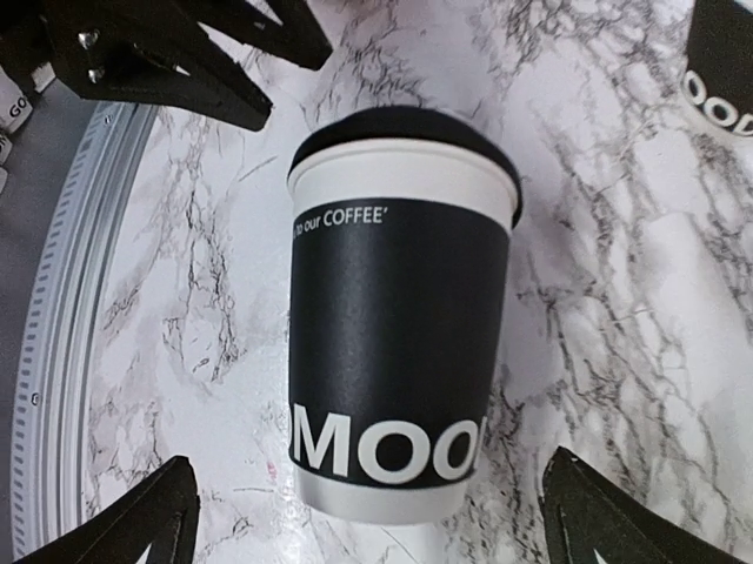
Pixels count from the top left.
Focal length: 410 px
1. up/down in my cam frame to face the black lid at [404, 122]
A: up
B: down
A
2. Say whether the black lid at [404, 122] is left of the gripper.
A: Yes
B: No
B
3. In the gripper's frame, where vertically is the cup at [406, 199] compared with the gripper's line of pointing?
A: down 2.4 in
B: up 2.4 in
B
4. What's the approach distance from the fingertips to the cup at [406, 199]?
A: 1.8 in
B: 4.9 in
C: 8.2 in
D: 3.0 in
A
